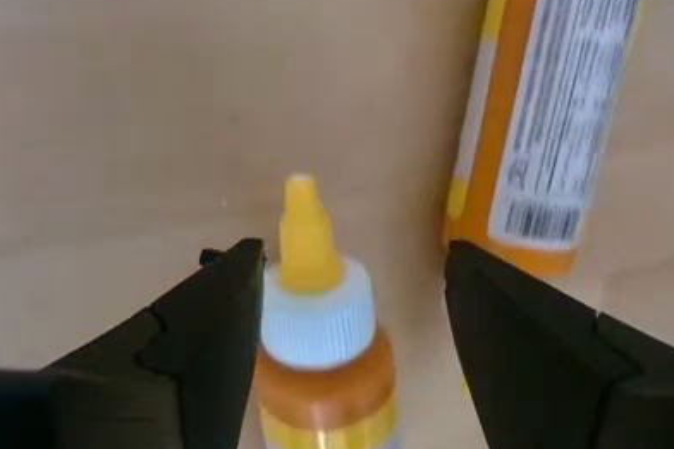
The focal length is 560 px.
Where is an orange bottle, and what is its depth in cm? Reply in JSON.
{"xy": [564, 4], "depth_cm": 12.2}
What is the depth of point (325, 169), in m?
0.147
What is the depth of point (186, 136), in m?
0.130
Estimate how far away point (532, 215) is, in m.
0.134
